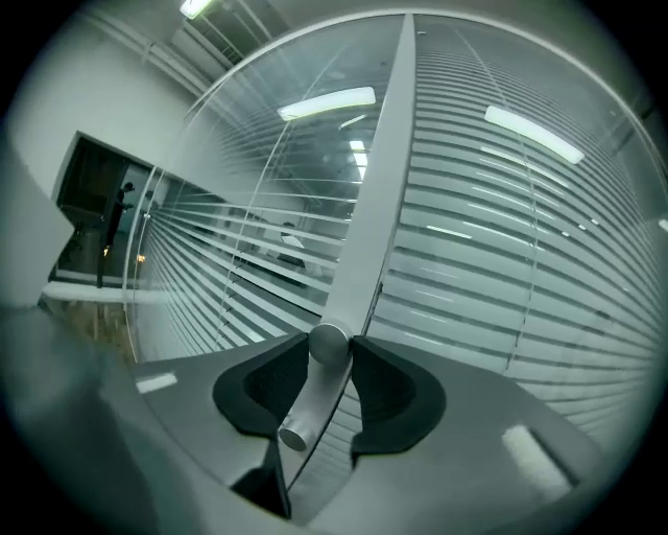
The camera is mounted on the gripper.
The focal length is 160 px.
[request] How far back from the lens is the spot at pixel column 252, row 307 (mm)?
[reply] 189 mm
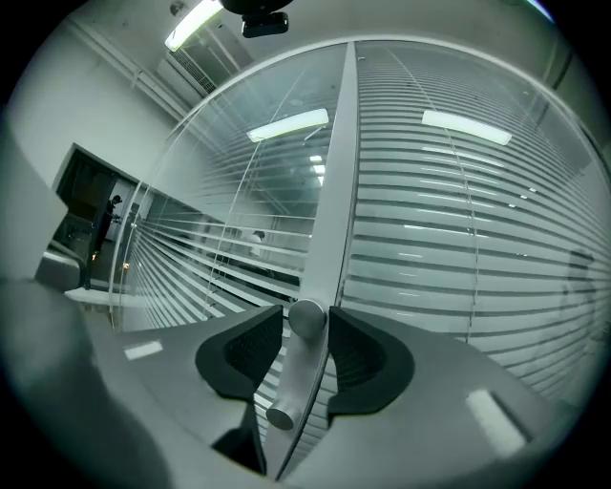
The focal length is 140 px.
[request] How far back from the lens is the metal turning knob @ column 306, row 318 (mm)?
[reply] 101 mm
